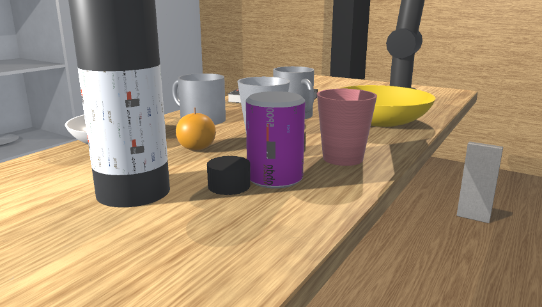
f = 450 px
Q: Looking at this photo, is the cup seen at 345,124 or the mug seen at 201,95 farther from where the picture was taken?
[a] the cup
[b] the mug
A: [b]
Q: How far is the cup seen at 345,124 away from the mug seen at 201,95?
[a] 103.3 cm
[b] 17.1 cm
[c] 31.2 cm
[d] 56.7 cm
A: [c]
Q: Camera distance of the point at 244,91?
[a] 36.7 cm
[b] 25.9 cm
[c] 73.7 cm
[d] 52.0 cm
A: [c]
Q: How far is the cap seen at 228,175 from where the picture was taken?
[a] 14.5 cm
[b] 53.9 cm
[c] 28.0 cm
A: [b]
Q: For the point at 376,88 and the point at 149,92, which is farther from the camera?
[a] the point at 149,92
[b] the point at 376,88
A: [b]
Q: What's the depth to the can seen at 275,138?
[a] 32.0 cm
[b] 54.0 cm
A: [b]
